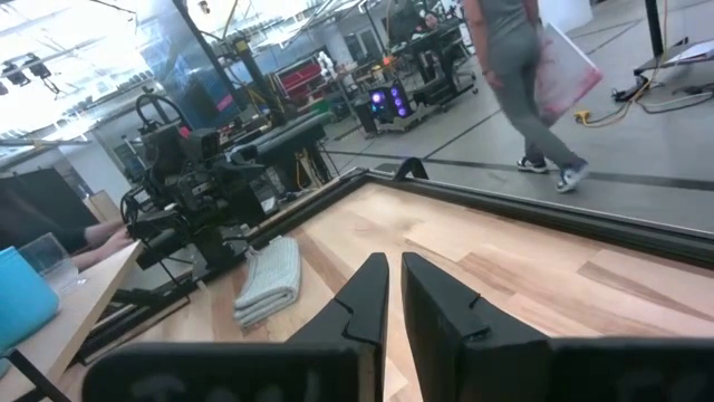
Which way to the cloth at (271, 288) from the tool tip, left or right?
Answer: left
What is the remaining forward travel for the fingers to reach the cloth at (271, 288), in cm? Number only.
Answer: 34.1
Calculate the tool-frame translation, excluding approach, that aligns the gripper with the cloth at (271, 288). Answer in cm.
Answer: 13.3 left and 23.7 down
